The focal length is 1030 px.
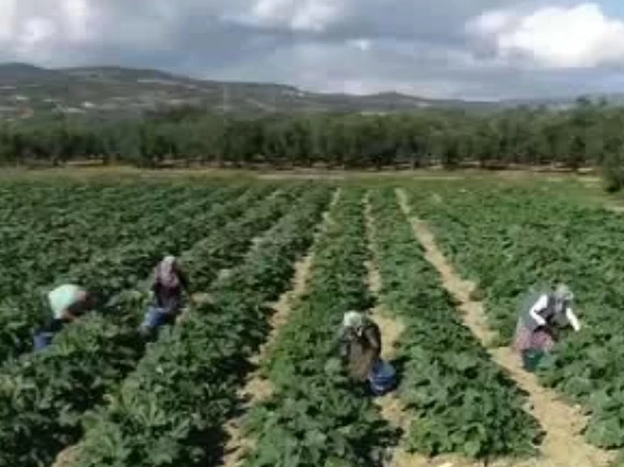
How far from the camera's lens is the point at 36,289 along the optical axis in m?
22.9

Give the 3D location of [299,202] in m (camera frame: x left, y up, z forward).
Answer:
(0.66, 1.62, 54.37)

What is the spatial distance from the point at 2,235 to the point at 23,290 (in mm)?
11354

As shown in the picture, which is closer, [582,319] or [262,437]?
[262,437]

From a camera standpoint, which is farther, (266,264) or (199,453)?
(266,264)

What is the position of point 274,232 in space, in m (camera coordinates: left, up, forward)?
(1.39, 0.03, 38.01)

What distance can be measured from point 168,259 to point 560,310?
23.7 feet

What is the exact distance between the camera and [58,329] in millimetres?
18400

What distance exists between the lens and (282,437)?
11184 millimetres

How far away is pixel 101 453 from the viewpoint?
1076cm

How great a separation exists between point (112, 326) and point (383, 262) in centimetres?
1234

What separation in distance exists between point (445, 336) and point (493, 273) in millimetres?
8801

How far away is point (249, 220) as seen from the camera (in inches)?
1663

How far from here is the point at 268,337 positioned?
2001 centimetres

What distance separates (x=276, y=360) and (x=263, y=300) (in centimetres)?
673

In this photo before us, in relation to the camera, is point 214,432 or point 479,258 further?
point 479,258

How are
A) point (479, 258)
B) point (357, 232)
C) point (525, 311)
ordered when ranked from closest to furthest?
point (525, 311)
point (479, 258)
point (357, 232)

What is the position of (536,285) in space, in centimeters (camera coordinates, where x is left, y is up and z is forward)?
(-504, -117, 2312)

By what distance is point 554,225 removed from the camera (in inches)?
1530

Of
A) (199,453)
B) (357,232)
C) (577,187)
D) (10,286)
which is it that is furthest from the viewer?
(577,187)

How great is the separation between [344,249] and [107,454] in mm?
21302

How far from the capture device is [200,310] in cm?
2034

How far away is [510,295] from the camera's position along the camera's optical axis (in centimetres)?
2298
